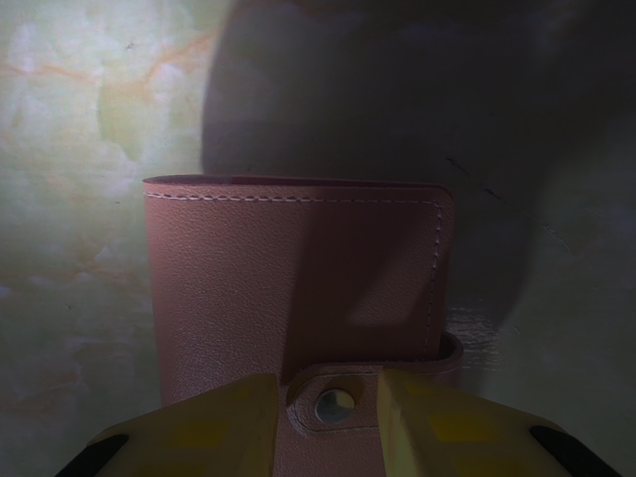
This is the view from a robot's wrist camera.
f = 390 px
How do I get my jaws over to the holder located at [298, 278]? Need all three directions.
The gripper-frame move from the fingertips to the holder located at [298, 278] is 0.7 centimetres to the left, 2.7 centimetres up and 0.7 centimetres forward.
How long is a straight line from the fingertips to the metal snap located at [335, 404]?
The distance separating the metal snap located at [335, 404] from the fingertips is 0.4 centimetres.
